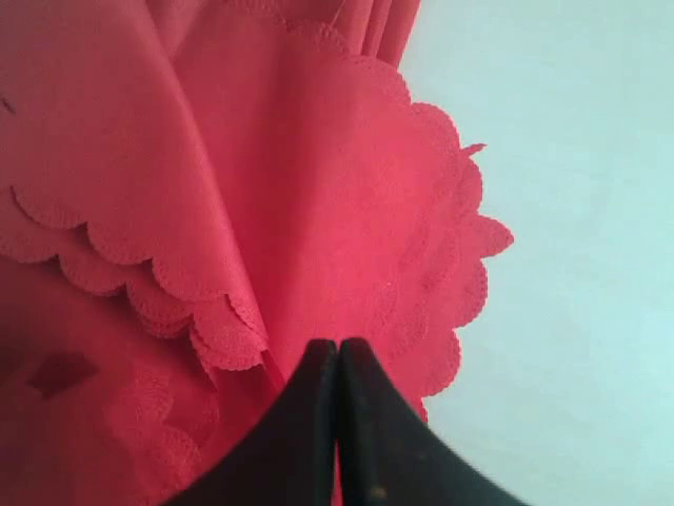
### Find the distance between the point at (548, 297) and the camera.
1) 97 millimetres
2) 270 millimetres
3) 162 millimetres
2) 270 millimetres

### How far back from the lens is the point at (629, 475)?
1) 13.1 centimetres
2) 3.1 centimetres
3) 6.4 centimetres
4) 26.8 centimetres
4) 26.8 centimetres

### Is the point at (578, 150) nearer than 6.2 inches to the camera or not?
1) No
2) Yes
1) No

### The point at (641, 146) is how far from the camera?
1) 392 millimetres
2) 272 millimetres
2) 272 millimetres

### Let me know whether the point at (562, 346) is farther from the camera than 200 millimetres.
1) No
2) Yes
2) Yes

